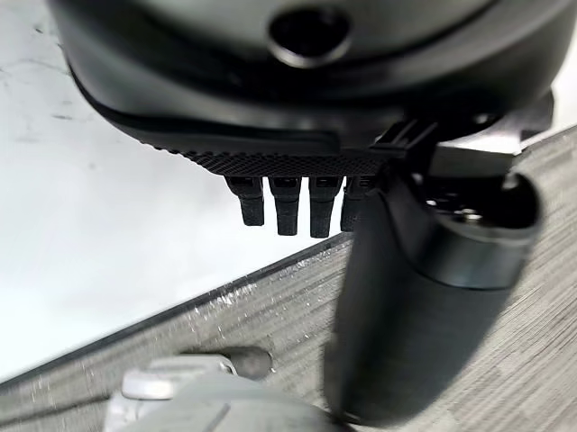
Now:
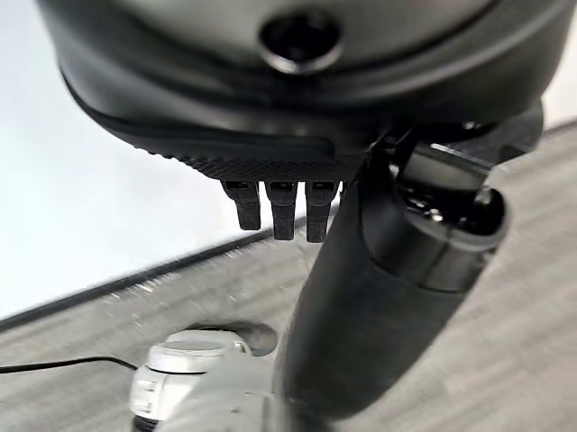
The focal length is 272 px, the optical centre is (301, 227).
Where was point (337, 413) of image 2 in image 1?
on the gripper
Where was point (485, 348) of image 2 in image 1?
[524, 333]
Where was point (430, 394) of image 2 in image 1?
[490, 379]
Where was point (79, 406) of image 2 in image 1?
out of view
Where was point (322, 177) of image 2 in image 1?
on the gripper
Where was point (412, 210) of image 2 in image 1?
on the gripper
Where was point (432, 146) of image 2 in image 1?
moved
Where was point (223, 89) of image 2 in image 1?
on the gripper
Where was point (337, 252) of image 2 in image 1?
on the gripper
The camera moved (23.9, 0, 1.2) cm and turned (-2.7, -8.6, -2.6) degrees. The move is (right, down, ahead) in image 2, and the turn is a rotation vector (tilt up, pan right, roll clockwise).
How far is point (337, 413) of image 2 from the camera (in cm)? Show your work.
Match in image 1: it moves with the camera, so can't triangulate
Estimated depth ≈ 8.3 cm
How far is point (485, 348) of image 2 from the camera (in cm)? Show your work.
Match in image 1: (524, 333)
Lens distortion: small
Corrected for the turn = (524, 333) rotated by (2.7, 8.6, 2.6) degrees = (591, 345)
Shift in x = 591 - 485 = 106 px
Pixels from centre = 591 - 301 = 290 px
Depth = (focal length · move right - pixels from centre · move ahead) / shift = (272 · 23.9 - 290 · 1.2) / 106 = (6500.8 - 348) / 106 = 6152.8 / 106 = 58.0 cm
